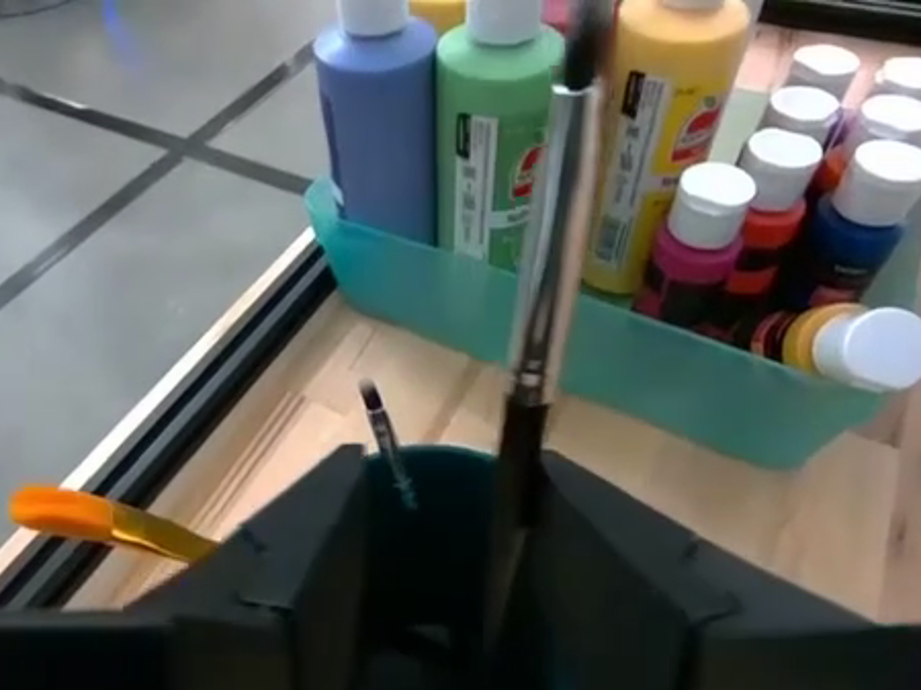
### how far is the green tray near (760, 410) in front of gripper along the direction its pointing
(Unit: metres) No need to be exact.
0.14 metres

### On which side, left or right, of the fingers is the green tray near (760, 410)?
right

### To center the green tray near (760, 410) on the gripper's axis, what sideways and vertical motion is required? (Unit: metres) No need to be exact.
right 0.13 metres / down 0.04 metres

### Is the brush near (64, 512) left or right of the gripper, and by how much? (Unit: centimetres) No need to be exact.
left 7 centimetres

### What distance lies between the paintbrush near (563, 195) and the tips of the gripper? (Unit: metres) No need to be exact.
0.05 metres

